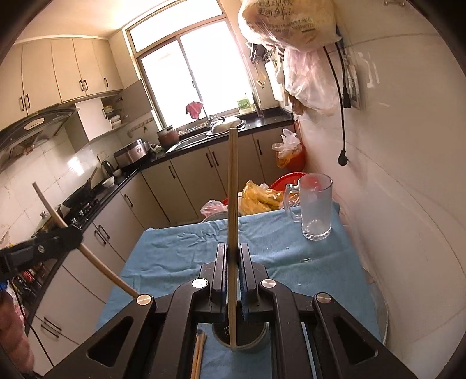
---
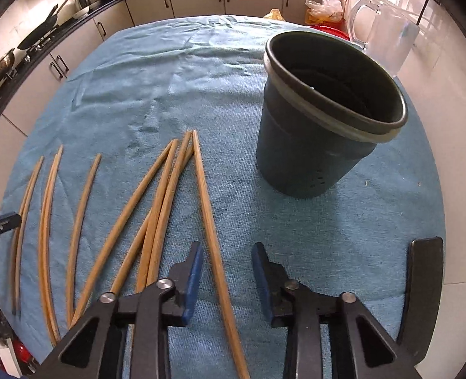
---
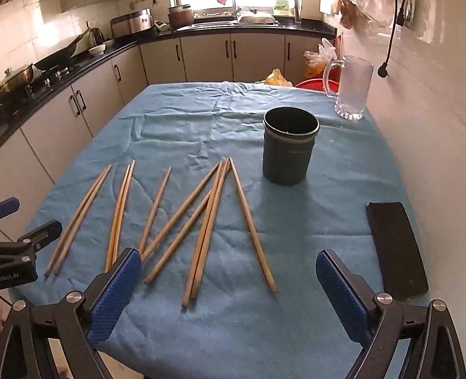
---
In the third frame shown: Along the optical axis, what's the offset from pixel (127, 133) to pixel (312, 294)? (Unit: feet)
-0.8
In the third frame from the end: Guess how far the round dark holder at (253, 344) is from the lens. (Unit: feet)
0.6
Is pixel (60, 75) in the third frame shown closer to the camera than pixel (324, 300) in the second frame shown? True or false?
false
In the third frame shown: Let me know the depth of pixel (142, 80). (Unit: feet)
5.0
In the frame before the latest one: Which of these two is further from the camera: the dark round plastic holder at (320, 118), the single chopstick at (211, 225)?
single chopstick
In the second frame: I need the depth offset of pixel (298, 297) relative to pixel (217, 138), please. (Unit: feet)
-0.3
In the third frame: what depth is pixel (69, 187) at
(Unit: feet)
1.2
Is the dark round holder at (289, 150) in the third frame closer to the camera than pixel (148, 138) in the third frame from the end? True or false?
true
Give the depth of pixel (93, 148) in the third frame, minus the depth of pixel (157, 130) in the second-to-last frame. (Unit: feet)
0.9
